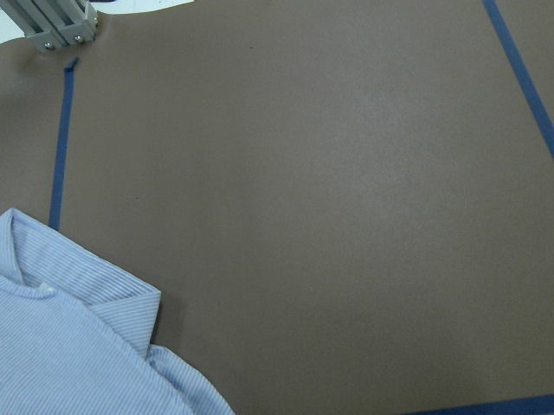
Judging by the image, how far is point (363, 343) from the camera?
0.856 feet

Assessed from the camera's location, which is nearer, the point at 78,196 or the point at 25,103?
the point at 78,196

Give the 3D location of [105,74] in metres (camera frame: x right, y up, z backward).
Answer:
(-0.169, 0.129, -0.392)

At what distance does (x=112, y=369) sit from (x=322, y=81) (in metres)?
0.278

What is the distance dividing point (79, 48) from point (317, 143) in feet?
0.892

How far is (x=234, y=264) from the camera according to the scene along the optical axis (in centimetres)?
29.6

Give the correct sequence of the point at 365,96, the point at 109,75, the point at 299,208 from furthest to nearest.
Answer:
1. the point at 109,75
2. the point at 365,96
3. the point at 299,208

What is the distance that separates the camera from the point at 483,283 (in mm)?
265

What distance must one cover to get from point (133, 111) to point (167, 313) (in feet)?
0.622

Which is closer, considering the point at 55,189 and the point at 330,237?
the point at 330,237

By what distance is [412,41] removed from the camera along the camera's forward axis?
1.146ft

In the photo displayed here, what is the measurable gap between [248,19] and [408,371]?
0.337 meters

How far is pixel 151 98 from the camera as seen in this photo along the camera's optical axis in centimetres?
37.1

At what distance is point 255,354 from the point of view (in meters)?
0.268

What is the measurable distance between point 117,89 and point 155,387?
0.887 ft

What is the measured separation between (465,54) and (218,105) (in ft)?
0.703

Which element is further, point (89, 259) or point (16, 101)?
point (16, 101)

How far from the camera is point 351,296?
0.274 metres

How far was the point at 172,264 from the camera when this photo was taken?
0.304 m

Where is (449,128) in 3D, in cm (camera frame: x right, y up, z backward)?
(13.4, 6.1, -31.2)

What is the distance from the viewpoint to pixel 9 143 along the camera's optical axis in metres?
0.377

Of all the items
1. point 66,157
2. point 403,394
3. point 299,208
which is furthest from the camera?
point 66,157

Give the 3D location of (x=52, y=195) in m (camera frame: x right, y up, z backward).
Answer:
(-0.196, 0.009, -0.347)
